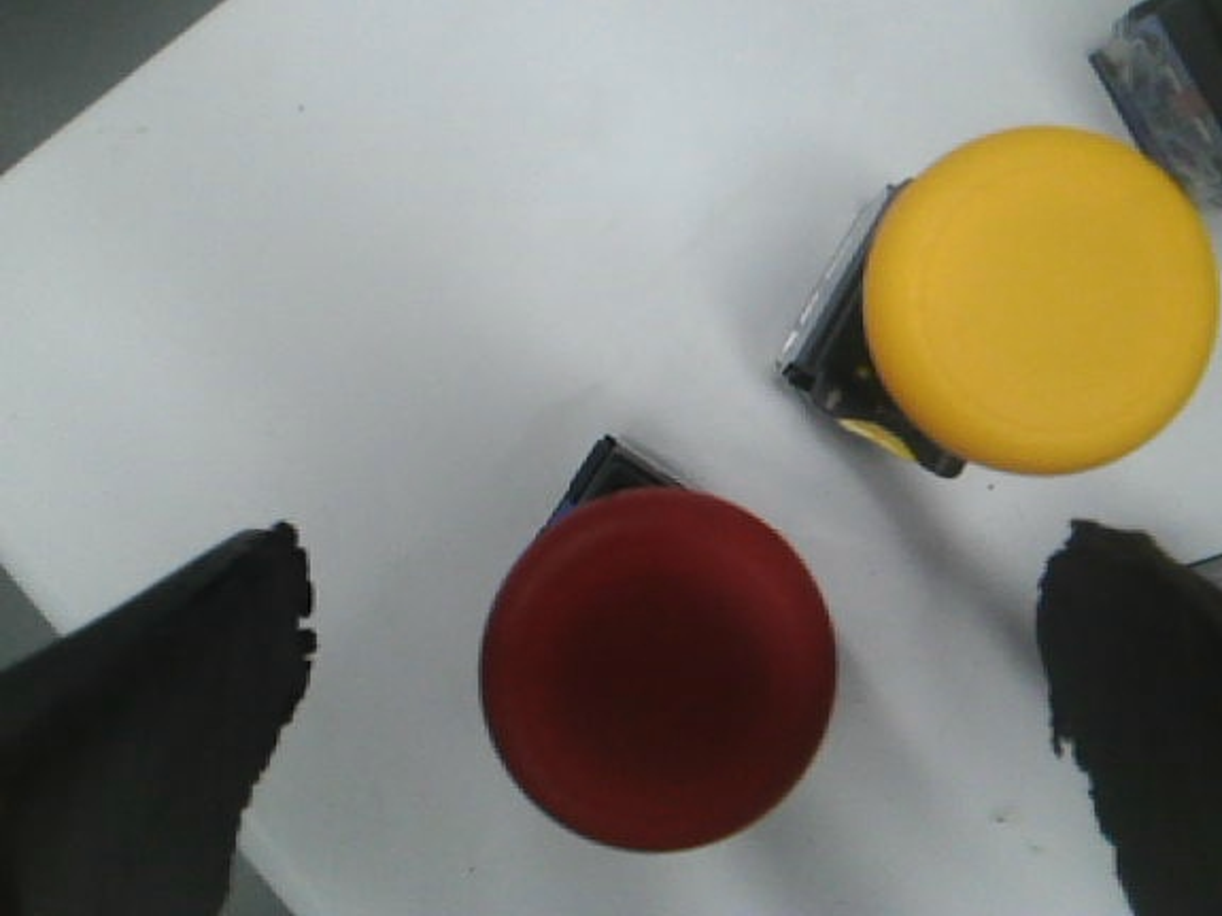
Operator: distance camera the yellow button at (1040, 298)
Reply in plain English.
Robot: From where the picture was taken, the yellow button at (1040, 298) is about 11.2 centimetres away.
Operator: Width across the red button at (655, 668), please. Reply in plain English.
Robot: Side to side, the width of the red button at (655, 668) is about 3.8 centimetres.
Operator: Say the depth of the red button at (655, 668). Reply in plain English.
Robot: In this image, the depth of the red button at (655, 668) is roughly 10.9 centimetres.
